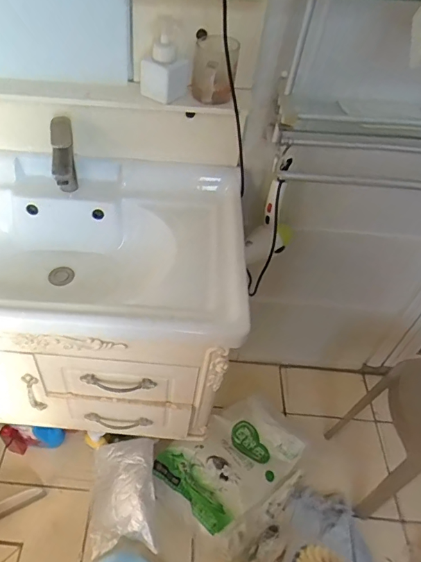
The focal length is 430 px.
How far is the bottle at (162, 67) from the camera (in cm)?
80.9
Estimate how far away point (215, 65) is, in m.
0.758
